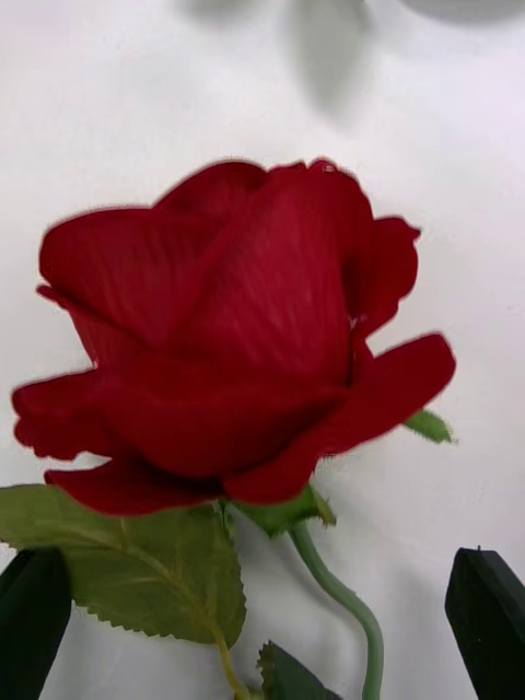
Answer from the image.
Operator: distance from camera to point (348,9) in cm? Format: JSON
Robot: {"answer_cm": 16}
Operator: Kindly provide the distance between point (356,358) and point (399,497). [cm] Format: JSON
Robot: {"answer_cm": 7}
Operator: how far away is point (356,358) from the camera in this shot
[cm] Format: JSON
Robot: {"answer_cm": 9}
